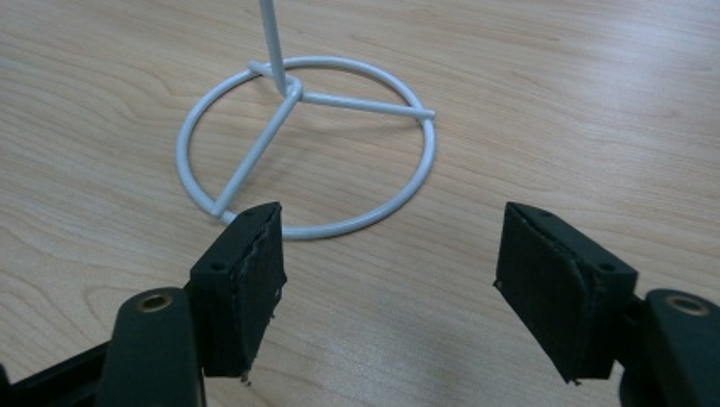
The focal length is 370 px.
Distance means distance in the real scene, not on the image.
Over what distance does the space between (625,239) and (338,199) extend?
127 millimetres

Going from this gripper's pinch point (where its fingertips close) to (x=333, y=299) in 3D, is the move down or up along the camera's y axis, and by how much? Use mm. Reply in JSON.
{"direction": "down", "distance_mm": 28}

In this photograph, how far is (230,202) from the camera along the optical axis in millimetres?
160

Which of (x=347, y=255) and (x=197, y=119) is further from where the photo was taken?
(x=197, y=119)

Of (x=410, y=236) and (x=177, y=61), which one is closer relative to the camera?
(x=410, y=236)

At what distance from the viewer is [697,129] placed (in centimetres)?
20.3

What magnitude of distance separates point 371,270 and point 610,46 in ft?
0.800

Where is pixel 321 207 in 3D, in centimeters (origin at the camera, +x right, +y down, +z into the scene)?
(-1.7, 0.1, 16.8)

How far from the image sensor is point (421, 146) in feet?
0.630

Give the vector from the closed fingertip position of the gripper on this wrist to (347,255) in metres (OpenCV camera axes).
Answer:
(-0.014, 0.013, 0.041)

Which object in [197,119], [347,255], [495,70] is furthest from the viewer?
[495,70]

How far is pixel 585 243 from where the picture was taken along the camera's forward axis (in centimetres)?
7.5

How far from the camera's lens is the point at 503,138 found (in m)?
0.197

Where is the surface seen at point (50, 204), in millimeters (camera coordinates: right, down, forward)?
(-142, 0, 169)

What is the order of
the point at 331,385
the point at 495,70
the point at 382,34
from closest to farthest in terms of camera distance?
the point at 331,385 < the point at 495,70 < the point at 382,34

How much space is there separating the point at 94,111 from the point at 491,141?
22.3 centimetres

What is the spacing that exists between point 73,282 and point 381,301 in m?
0.122

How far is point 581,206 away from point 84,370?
0.610 feet

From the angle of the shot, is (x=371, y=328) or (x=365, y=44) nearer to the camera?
(x=371, y=328)

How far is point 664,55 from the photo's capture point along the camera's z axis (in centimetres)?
24.9

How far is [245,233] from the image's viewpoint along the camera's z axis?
0.081m

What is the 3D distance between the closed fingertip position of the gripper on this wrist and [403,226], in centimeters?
5.1

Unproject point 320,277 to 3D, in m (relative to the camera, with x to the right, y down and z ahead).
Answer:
(-0.015, 0.029, 0.147)

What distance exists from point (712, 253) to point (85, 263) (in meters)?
0.261

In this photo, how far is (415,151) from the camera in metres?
0.190

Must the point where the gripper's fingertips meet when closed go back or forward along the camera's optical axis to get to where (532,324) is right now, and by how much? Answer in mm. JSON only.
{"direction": "back", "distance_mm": 26}

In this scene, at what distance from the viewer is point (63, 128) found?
20.0 cm
